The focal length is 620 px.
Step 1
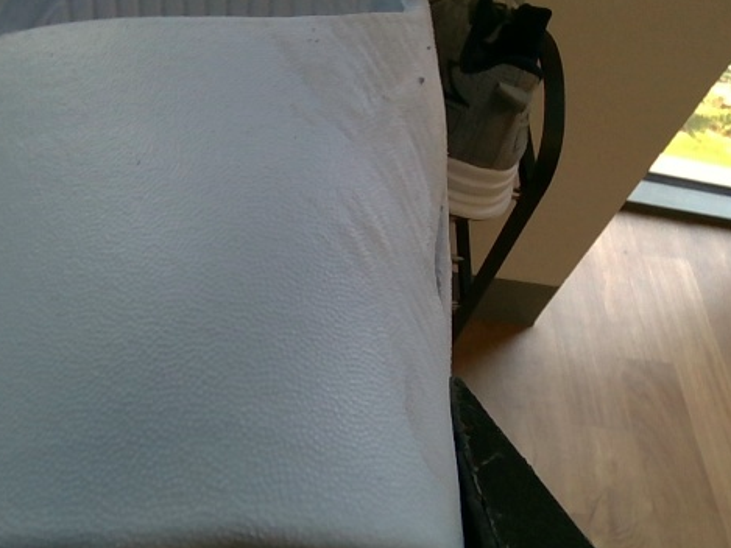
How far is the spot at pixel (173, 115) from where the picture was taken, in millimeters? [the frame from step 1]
74 mm
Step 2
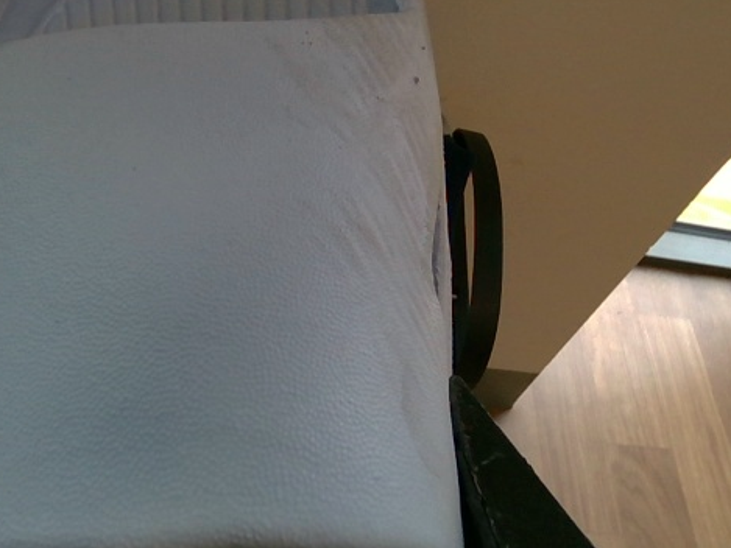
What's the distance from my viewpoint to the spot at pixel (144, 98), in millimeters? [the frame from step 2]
79 mm
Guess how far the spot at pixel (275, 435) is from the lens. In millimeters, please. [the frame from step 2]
62 mm
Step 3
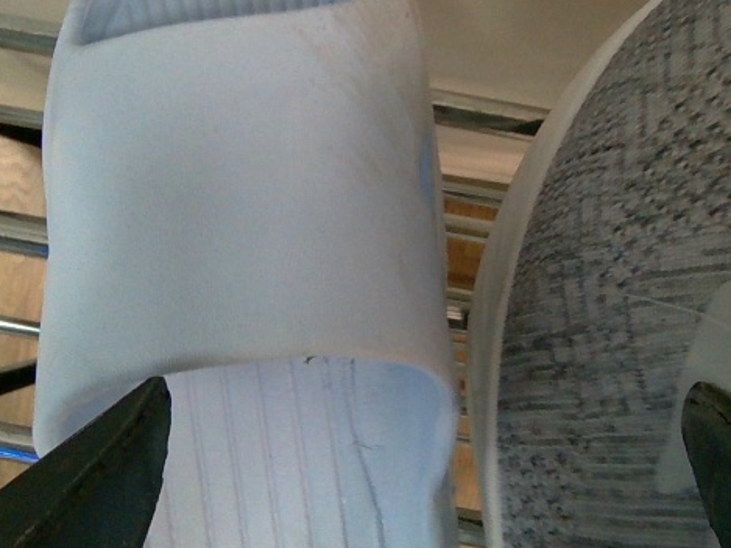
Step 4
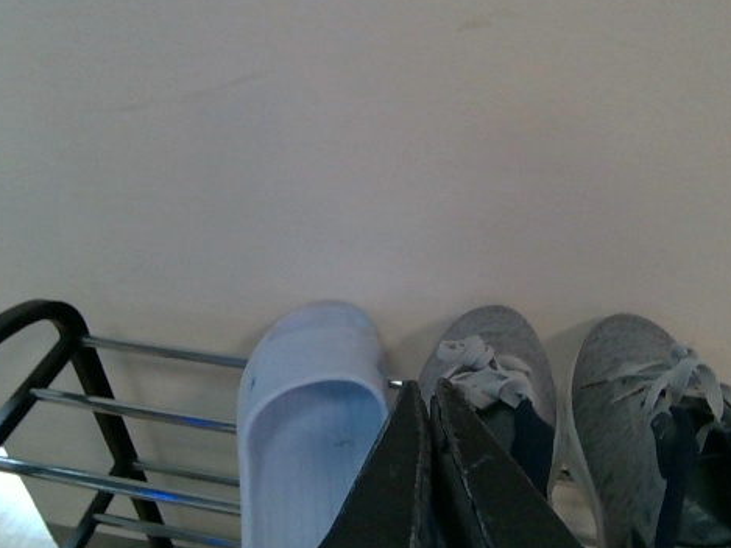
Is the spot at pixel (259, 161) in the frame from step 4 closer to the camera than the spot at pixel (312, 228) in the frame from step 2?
No
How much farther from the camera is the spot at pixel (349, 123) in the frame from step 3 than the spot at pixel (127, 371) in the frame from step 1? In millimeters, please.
66 mm
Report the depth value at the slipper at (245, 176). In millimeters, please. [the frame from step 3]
120 mm
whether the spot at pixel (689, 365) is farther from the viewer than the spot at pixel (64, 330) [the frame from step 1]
Yes
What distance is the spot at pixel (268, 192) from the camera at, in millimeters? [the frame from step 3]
119 mm
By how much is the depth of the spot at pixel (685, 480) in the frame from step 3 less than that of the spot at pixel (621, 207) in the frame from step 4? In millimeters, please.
301 mm
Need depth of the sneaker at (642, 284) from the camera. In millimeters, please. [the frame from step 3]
108 mm
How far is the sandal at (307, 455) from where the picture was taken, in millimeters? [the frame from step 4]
398 mm
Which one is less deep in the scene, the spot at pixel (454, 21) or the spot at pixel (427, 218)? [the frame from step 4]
The spot at pixel (454, 21)
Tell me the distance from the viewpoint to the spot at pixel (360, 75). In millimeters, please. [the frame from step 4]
381 mm
